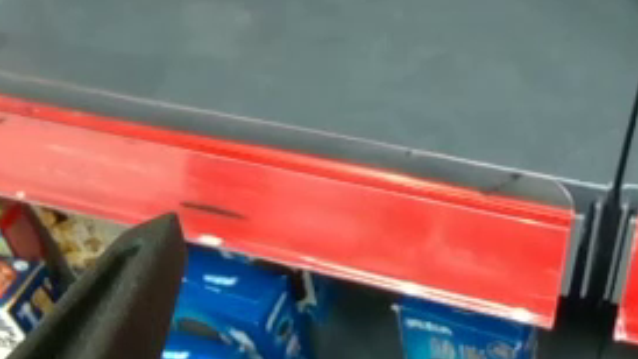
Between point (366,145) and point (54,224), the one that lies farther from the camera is point (54,224).
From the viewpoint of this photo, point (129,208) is 30.9 cm away.
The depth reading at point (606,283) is 23.6 cm.
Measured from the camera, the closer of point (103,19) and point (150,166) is point (150,166).
